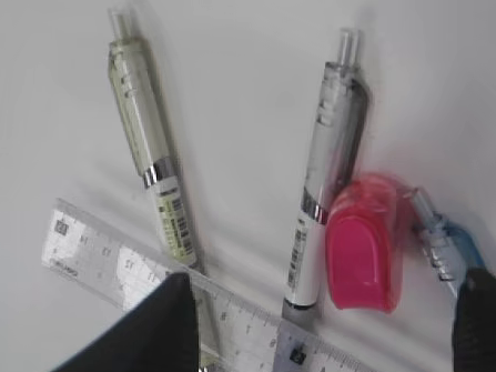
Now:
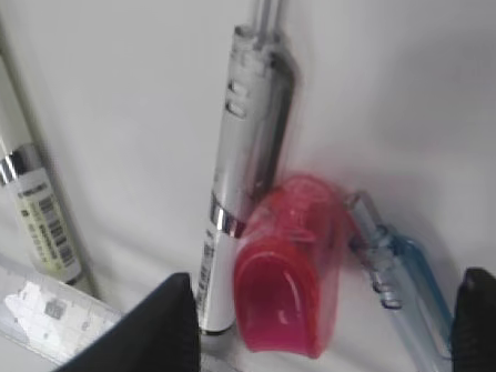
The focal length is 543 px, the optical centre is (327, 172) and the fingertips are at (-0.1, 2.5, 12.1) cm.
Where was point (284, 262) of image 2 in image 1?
[367, 225]
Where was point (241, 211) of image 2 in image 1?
[326, 202]
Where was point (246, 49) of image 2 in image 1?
[334, 76]
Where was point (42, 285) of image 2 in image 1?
[168, 269]
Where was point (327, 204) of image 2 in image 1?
[394, 196]
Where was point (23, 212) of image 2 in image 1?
[160, 208]
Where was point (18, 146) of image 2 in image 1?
[160, 158]
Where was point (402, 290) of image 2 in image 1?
[454, 265]
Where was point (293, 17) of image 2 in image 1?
[367, 54]
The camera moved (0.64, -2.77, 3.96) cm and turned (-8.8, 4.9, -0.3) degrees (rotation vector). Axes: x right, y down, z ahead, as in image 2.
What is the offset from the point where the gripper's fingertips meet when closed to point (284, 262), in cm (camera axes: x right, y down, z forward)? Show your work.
Match in image 1: (367, 225)
Lens distortion: small
Without the rotation = (367, 225) rotated by (8.8, -4.9, 0.3) degrees = (320, 141)
Shift in y = 141 − 262 = -121 px
Pixels from centre = 141 − 172 = -31 px
Depth = (focal length × move down − pixels from centre × move ahead) / shift = (543 × (-2.77) − (-31) × 3.96) / (-121) = (-1504.11 − (-122.76)) / (-121) = -1381.35 / (-121) = 11.4 cm
Right of the camera = (x − centre x) × depth / focal length = (284 − 327) × 11.4 / 543 = -0.9 cm
Down from the camera = (y − centre y) × depth / focal length = (262 − 172) × 11.4 / 543 = 1.9 cm
Offset = (right, down, depth) − fingertips = (-0.9, 1.9, 11.4) − (-0.1, 2.5, 12.1) = (-0.8, -0.6, -0.7) cm
Between the fingers? yes
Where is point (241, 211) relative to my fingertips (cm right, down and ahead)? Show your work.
Match in image 1: (326, 202)
Lens distortion: small
Without the rotation = (326, 202) rotated by (8.8, -4.9, 0.3) degrees = (279, 118)
Shift in y = 118 − 211 = -93 px
Pixels from centre = 118 − 172 = -54 px
Depth = (focal length × move down − pixels from centre × move ahead) / shift = (543 × (-2.77) − (-54) × 3.96) / (-93) = (-1504.11 − (-213.84)) / (-93) = -1290.27 / (-93) = 13.9 cm
Right of the camera = (x − centre x) × depth / focal length = (241 − 327) × 13.9 / 543 = -2.2 cm
Down from the camera = (y − centre y) × depth / focal length = (211 − 172) × 13.9 / 543 = 1.0 cm
Offset = (right, down, depth) − fingertips = (-2.2, 1.0, 13.9) − (-0.1, 2.5, 12.1) = (-2.1, -1.5, 1.8) cm
Between the fingers? no
